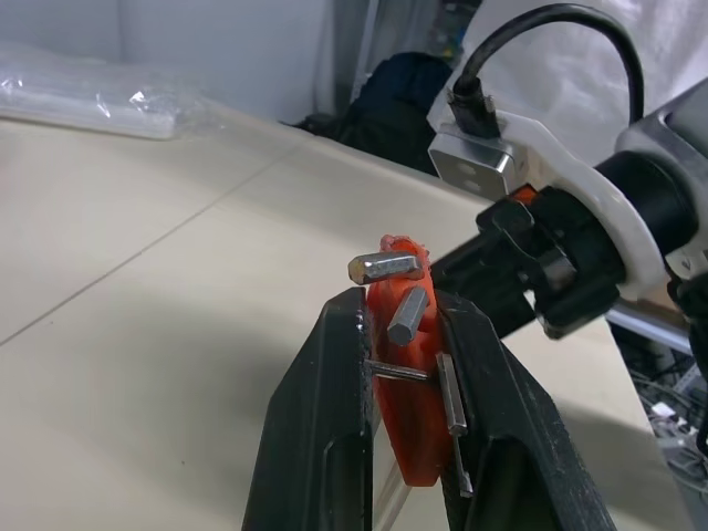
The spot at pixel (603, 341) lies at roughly 39 cm from the camera.
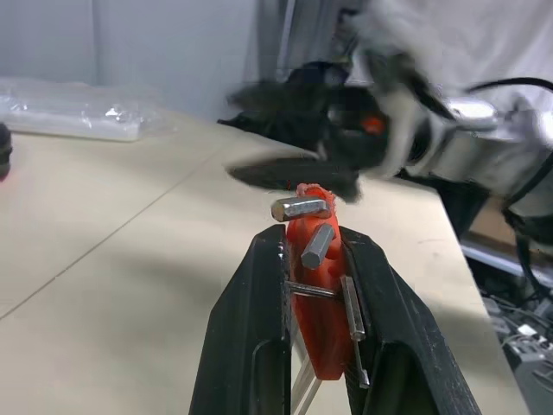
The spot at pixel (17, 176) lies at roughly 38 cm from the camera.
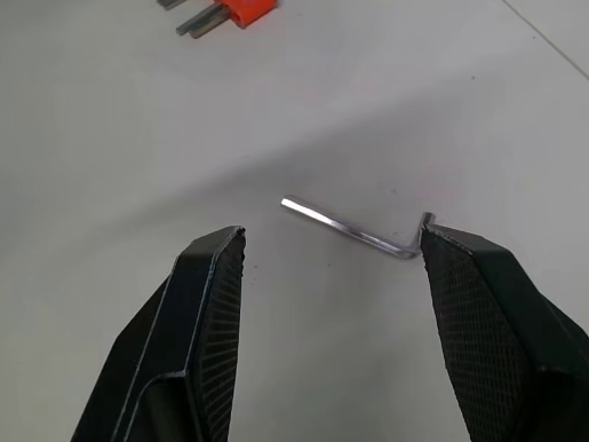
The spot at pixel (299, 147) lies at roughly 22 cm from the camera.
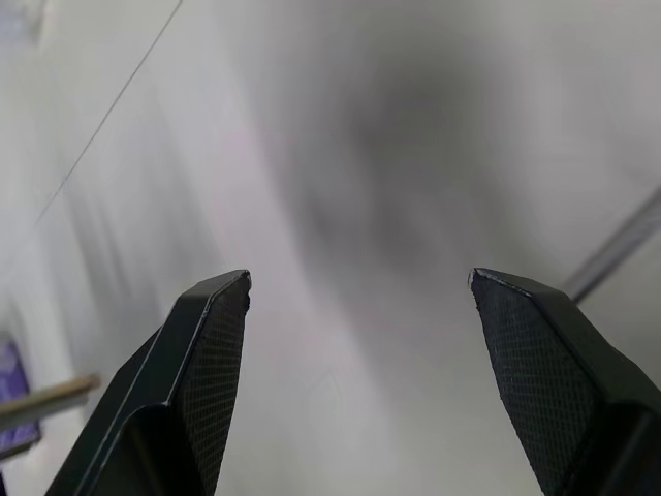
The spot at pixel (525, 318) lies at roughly 8 cm from the camera.
